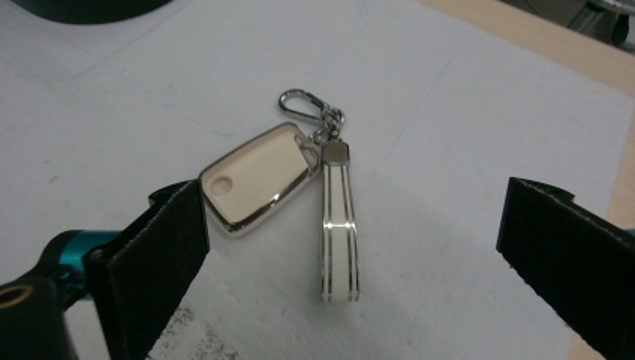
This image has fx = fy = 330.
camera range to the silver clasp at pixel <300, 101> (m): 0.22
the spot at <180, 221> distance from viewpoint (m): 0.08
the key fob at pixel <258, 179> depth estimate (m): 0.18
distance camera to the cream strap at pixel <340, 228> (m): 0.16
